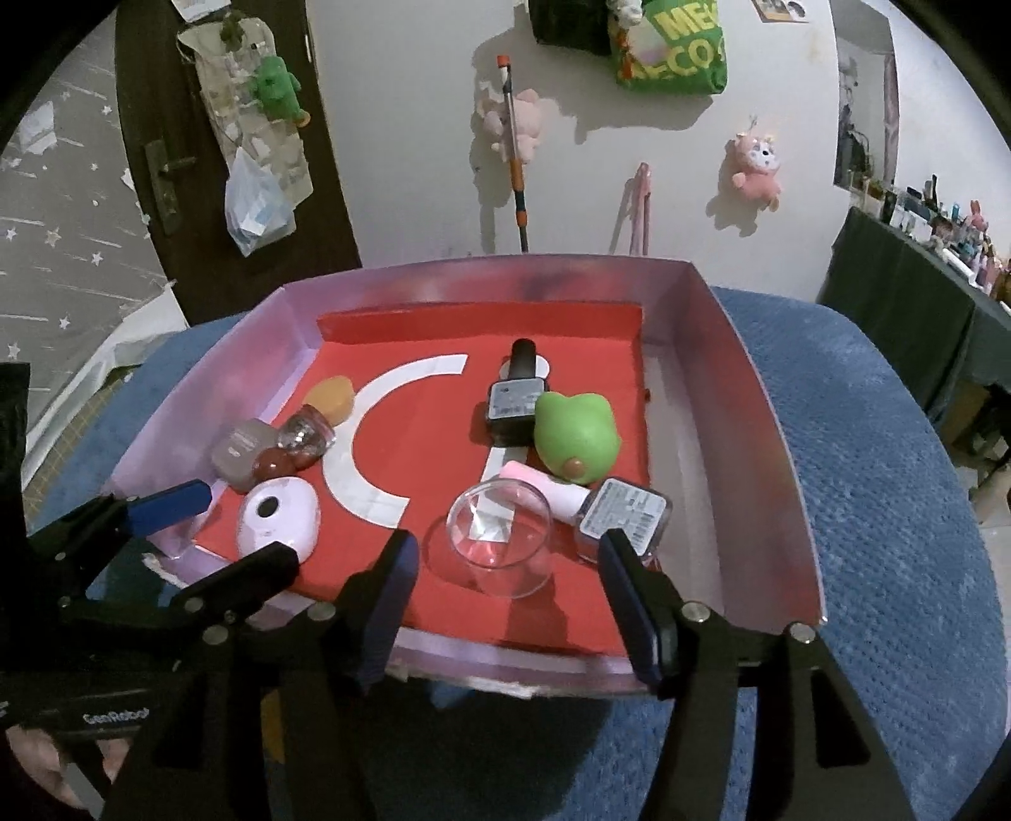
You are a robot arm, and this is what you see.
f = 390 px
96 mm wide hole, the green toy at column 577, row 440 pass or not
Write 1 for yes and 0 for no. 1
